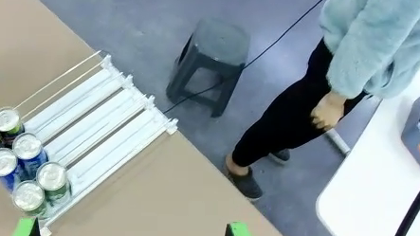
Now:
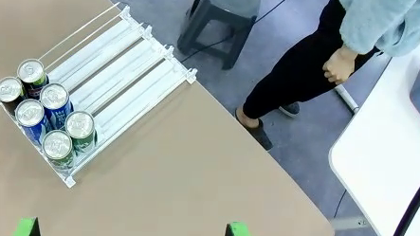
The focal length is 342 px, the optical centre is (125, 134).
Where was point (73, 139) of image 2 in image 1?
[45, 191]
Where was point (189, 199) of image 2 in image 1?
out of view
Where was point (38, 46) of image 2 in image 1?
[18, 93]
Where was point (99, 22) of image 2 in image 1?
[79, 70]
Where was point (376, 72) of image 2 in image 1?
[366, 115]
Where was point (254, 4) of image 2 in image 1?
[242, 51]
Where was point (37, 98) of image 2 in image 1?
[10, 147]
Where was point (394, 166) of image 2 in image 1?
[384, 210]
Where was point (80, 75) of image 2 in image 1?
[58, 124]
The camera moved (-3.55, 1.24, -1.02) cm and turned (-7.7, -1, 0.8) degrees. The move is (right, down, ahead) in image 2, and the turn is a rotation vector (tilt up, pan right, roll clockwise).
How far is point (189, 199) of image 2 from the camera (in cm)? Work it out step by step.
Match in image 1: out of view, so can't triangulate
Estimated depth ≈ 69.9 cm
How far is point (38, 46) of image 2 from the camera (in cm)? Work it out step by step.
Match in image 1: (18, 93)
Lens distortion: small
Without the rotation = (18, 93) rotated by (7.7, 1, -0.8) degrees = (21, 47)
Disparity in x = 21 - 38 = -17 px
Pixels from centre = 21 - 125 = -104 px
Depth = (focal length · move right - pixels from centre · move ahead) / disparity = (342 · (-3.55) - (-104) · (-1.02)) / (-17) = (-1214.1 - 106.08) / (-17) = -1320.18 / (-17) = 77.7 cm
